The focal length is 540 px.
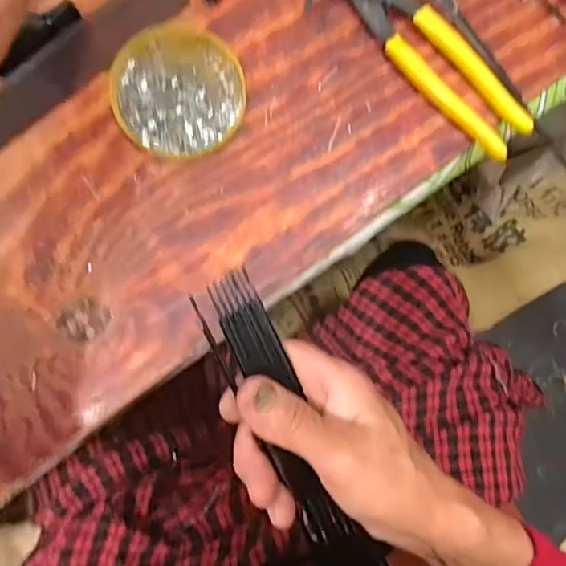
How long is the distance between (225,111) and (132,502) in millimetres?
346

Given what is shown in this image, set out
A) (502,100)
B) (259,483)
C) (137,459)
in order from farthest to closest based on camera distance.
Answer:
(137,459)
(502,100)
(259,483)

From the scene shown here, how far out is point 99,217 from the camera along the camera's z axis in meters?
0.371

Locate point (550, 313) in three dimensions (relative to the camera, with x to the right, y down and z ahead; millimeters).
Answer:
(555, 63, 1070)

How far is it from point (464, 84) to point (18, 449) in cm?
37.3

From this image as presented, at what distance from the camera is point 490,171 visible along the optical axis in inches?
34.31

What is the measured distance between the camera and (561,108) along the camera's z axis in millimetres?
978

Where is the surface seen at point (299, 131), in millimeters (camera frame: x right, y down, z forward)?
(12, -100, 369)

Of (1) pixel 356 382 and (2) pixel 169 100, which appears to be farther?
(2) pixel 169 100

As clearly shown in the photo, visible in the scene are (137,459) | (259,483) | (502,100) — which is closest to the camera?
(259,483)

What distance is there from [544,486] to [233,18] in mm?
1043

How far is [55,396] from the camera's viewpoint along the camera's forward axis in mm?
361

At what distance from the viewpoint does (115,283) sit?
365 mm

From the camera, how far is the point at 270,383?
0.270 meters

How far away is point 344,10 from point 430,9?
0.057 meters

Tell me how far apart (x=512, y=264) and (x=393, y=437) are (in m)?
0.889

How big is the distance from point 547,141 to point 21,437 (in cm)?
103.0

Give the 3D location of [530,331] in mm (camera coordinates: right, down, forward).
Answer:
(511, 99, 1067)

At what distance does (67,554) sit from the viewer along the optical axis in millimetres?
459

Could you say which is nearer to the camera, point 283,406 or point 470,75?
point 283,406

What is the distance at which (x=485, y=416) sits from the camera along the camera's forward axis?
0.495m

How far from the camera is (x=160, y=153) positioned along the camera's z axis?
0.371 metres

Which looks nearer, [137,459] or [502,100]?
[502,100]
